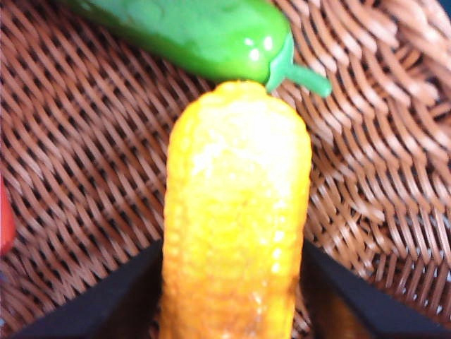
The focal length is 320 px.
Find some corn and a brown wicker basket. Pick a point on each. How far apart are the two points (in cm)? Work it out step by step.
Corn: at (236, 212), depth ≈ 9.0 cm
Brown wicker basket: at (85, 177), depth ≈ 13.8 cm
Gap across the image ≈ 6.5 cm
Depth gap = 13.8 - 9.0 = 4.8 cm
Total distance = √(gap across the image² + depth gap²) = √(6.5² + 4.8²) = 8.1 cm
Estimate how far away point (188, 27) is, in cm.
10.9
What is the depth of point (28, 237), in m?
0.135
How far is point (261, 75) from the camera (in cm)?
10.9
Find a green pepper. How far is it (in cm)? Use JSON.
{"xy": [191, 32], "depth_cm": 10.9}
